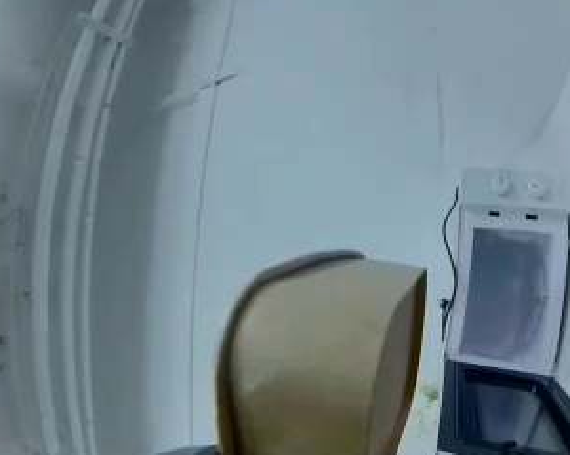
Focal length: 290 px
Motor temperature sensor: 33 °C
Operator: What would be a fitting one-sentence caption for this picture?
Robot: A tan curved object stands before a pale wall, with pipes to the left and a white unit with knobs to the right.
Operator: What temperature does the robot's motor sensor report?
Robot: The motor temperature sensor reports 33 °C.
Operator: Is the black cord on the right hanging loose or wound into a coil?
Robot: Hanging loose
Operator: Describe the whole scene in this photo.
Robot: A tan, curved object with a dark edge rises from the bottom centre in front of a plain pale wall. On the right is a white appliance-like unit with two round knobs and a dark panel, with a black cord beside it and a black object below. Pale vertical pipes run along the left side, and the view is bowed as if through a wide-angle lens.
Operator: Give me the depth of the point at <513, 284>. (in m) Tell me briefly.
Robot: Its depth is about 0.55 m.
